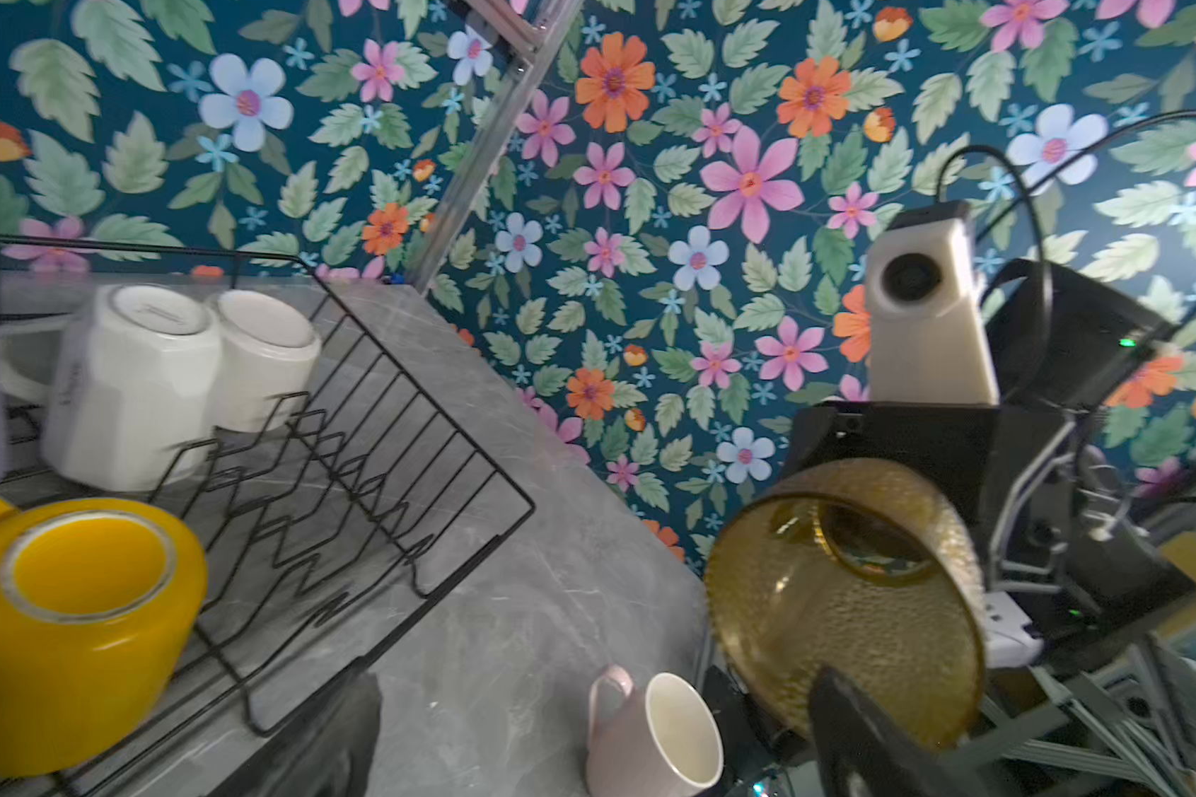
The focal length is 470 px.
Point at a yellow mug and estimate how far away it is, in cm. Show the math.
Location: (75, 583)
Endpoints: (76, 500), (76, 764)
Apparent size = 764 - 500 = 264 px
Real size ≈ 11.7 cm
Depth = focal length * real size / apparent size = 470 * 11.7 / 264 = 20.8 cm
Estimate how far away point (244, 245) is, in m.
0.564
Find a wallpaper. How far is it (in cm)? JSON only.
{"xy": [735, 129], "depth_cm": 66.9}
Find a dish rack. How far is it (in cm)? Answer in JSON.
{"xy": [334, 505], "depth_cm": 44.4}
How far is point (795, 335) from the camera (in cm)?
70.0
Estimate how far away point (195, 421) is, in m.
0.317
